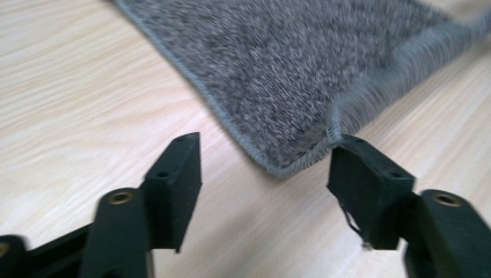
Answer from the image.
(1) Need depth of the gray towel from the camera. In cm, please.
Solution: 19.2
